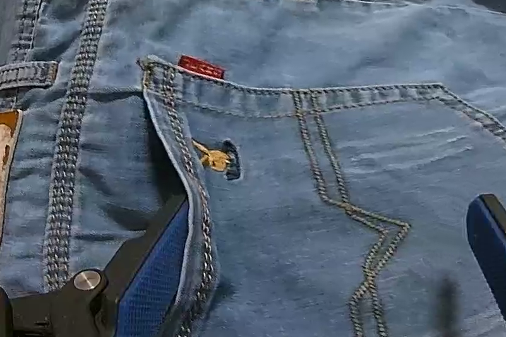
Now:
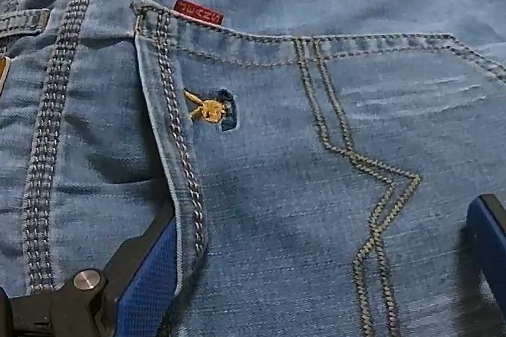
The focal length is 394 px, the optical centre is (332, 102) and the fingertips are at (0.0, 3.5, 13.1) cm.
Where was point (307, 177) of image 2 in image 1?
[307, 227]
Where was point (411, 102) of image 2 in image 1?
[402, 155]
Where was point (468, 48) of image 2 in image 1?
[457, 98]
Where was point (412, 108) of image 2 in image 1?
[403, 160]
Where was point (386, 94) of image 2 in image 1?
[379, 148]
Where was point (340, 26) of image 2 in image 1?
[336, 77]
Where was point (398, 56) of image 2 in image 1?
[391, 108]
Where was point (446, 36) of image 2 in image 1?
[436, 85]
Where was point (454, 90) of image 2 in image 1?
[442, 141]
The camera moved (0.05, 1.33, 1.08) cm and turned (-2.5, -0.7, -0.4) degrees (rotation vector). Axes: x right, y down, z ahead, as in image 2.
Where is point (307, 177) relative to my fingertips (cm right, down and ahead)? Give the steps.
Same point in image 1: (307, 227)
Lens distortion: too large to triangulate
Estimated depth ≈ 11.7 cm
Right of the camera = (x - centre x) · depth / focal length = (307 - 332) · 11.7 / 394 = -0.7 cm
Down from the camera = (y - centre y) · depth / focal length = (177 - 102) · 11.7 / 394 = 2.2 cm
Offset = (right, down, depth) - fingertips = (-0.7, 2.2, 11.7) - (0.0, 3.5, 13.1) = (-0.7, -1.3, -1.4) cm
Would closing now pinch that exact spot? maybe
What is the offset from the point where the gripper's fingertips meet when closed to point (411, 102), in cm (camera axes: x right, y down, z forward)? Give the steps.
Same point in image 1: (402, 155)
Lens distortion: small
Without the rotation = (402, 155) rotated by (2.5, 0.7, 0.4) degrees = (406, 138)
Disparity in y = 138 - 102 = 36 px
Pixels from centre = 138 - 102 = 36 px
Depth = (focal length · move down - pixels from centre · move ahead) / disparity = (394 · 1.33 - 36 · 1.08) / 36 = (524.02 - 38.88) / 36 = 485.14 / 36 = 13.5 cm
Right of the camera = (x - centre x) · depth / focal length = (411 - 332) · 13.5 / 394 = 2.7 cm
Down from the camera = (y - centre y) · depth / focal length = (102 - 102) · 13.5 / 394 = 0.0 cm
Offset = (right, down, depth) - fingertips = (2.7, 0.0, 13.5) - (0.0, 3.5, 13.1) = (2.7, -3.5, 0.4) cm
Would closing now pinch that exact spot? no
